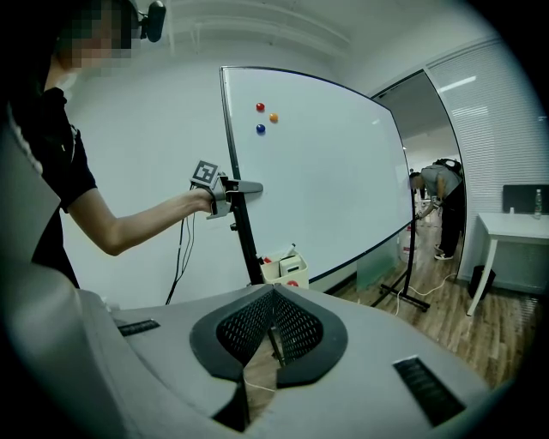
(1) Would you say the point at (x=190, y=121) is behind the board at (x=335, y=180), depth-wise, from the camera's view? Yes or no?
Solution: yes
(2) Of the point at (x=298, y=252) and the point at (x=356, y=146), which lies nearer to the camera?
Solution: The point at (x=298, y=252), by the look of it.
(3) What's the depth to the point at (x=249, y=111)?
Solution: Roughly 32.7 centimetres.
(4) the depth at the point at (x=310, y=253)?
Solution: Looks like 41.3 centimetres.
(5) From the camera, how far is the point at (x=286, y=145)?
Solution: Maybe 36.8 centimetres.
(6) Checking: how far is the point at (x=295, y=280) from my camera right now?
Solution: 35.5 centimetres.
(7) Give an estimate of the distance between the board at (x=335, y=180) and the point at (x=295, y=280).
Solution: It comes to 36.3 centimetres.
